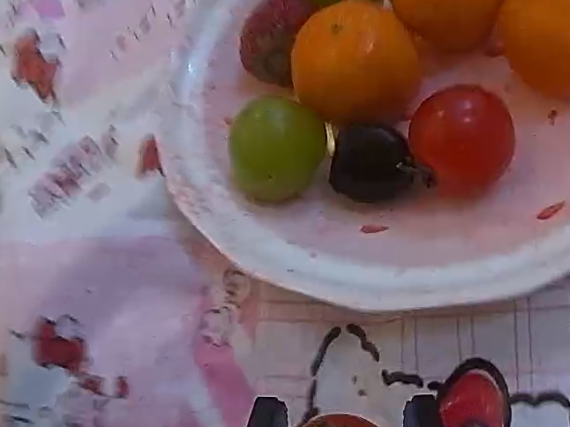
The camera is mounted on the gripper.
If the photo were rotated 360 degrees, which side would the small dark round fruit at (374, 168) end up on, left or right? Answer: right
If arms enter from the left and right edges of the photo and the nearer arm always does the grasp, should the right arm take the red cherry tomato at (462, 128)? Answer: yes
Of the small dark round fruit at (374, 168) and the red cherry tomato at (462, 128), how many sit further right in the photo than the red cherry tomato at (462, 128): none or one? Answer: none
